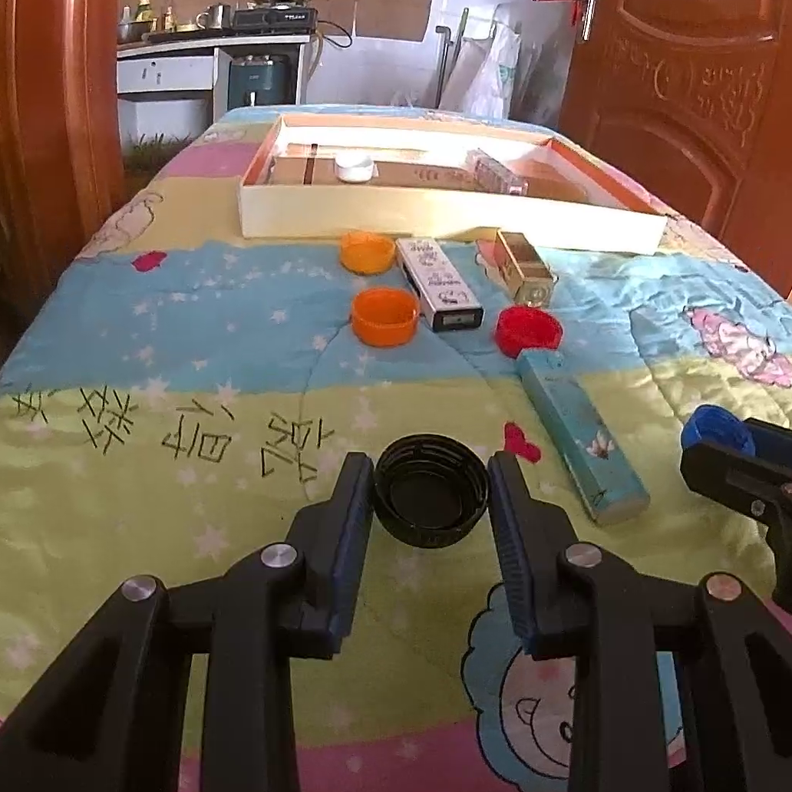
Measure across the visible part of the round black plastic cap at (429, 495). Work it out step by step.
Actual size: about 3.1 cm
Edge pixels: (425, 549), (435, 434)
Apparent size = sqrt((435 - 425)^2 + (549 - 434)^2) = 115 px
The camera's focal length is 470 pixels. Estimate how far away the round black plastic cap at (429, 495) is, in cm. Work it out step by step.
Depth = focal length * actual size / apparent size = 470 * 3.1 / 115 = 12.7 cm
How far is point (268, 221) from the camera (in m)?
0.265
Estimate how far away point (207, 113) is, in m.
1.589
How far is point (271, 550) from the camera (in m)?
0.077
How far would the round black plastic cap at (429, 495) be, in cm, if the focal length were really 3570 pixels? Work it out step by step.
Depth = focal length * actual size / apparent size = 3570 * 3.1 / 115 = 96.2 cm
